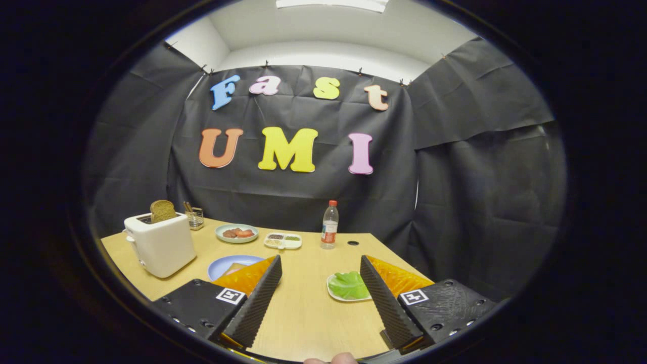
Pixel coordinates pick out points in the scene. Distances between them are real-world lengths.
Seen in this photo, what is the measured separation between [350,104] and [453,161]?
829 mm

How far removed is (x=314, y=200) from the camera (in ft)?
3.31

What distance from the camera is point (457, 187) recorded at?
2.316ft

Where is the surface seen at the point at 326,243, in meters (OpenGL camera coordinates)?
(-0.007, -0.283, -0.638)

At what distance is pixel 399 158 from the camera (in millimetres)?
1083

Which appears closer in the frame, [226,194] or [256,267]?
[256,267]

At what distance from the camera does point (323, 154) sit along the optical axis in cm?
103.1

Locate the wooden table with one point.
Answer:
[308,308]

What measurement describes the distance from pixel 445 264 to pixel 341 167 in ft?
3.26

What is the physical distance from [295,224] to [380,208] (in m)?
0.58

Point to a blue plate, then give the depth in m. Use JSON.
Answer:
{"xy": [225, 265], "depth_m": 0.348}

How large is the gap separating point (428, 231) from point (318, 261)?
80.9 cm

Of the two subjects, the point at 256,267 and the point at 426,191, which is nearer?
the point at 256,267

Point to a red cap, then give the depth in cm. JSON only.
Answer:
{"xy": [333, 203], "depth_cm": 66.0}

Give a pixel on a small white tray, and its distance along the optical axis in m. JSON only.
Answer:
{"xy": [337, 297], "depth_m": 0.286}

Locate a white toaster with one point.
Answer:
(160, 244)

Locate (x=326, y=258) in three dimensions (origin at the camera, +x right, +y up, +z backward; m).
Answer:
(-0.006, -0.308, -0.541)

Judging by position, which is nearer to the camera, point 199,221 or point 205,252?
point 205,252

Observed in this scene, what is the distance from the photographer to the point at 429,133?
36.51 inches

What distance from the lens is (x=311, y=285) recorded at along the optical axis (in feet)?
1.13

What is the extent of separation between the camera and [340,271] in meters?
0.44

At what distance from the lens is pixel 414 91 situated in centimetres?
100.6
